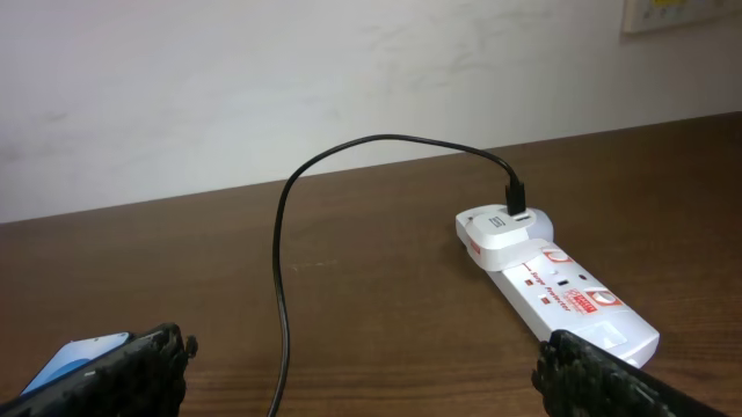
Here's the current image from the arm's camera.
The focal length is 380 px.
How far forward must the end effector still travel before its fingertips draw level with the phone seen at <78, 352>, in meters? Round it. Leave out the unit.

0.19

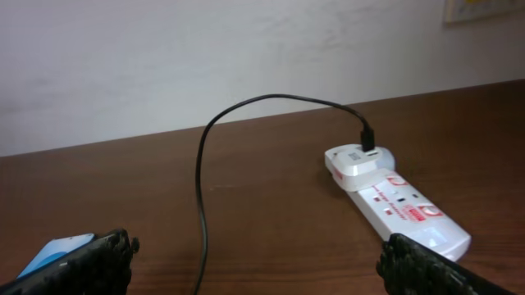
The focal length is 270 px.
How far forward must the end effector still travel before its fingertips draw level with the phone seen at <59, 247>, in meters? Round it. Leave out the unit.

0.19

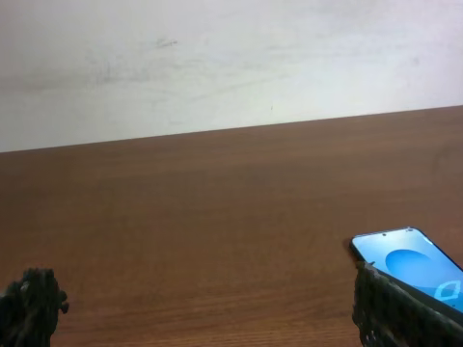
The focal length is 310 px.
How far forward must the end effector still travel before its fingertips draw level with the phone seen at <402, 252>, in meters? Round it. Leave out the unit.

0.17

